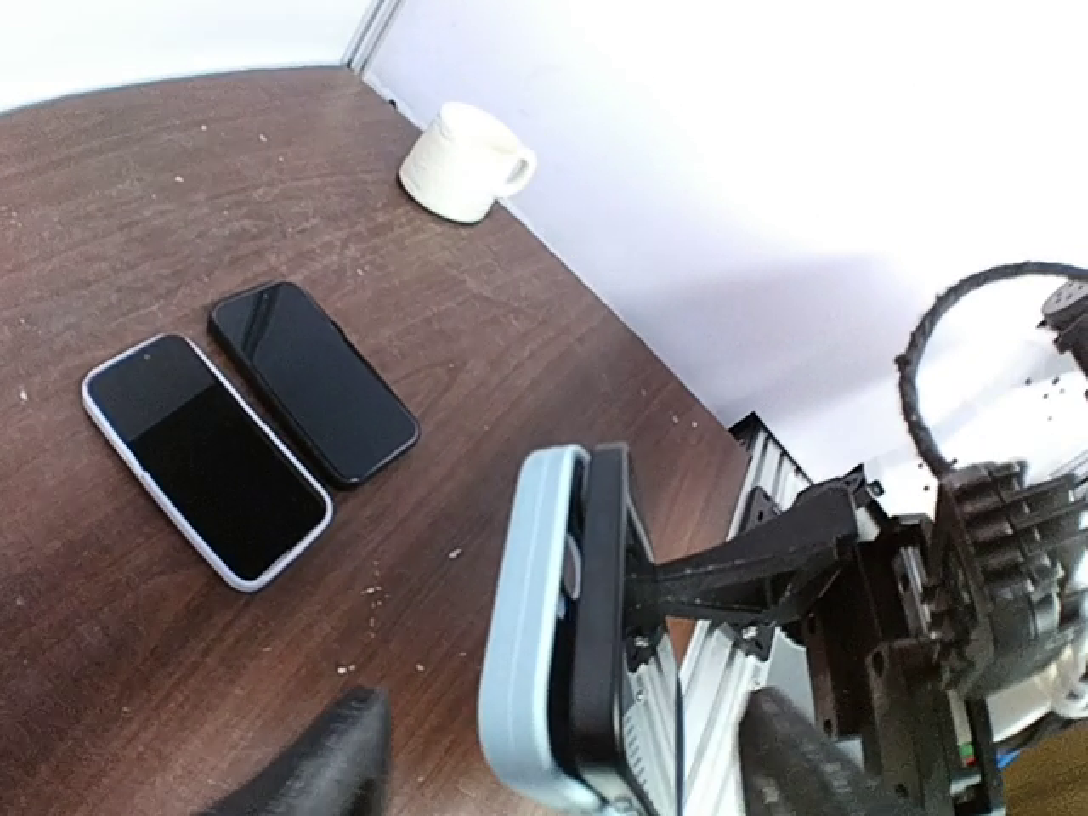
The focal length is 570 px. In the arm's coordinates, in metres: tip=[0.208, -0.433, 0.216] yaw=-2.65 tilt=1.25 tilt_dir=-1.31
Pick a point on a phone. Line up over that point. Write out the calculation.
Phone: pixel (235, 492)
Going straight down, the gripper lands at: (320, 782)
Error right in the picture ≈ -0.079 m
Error up in the picture ≈ 0.128 m
Picture right, in the arm's axes = (cos(yaw), sin(yaw)) = (cos(-2.65), sin(-2.65)) = (-0.882, -0.472)
Picture up, in the arm's axes = (-sin(yaw), cos(yaw)) = (0.472, -0.882)
Move = error right × picture right + error up × picture up = -0.079 × (-0.882, -0.472) + 0.128 × (0.472, -0.882) = (0.130, -0.076) m
New position = tip + move = (0.208, -0.433) + (0.130, -0.076) = (0.338, -0.509) m
Distance to move = √(0.130² + (-0.076)²) = 0.151 m
Lined up to begin with (within 0.02 m)? 0.151 ≥ 0.02, so no
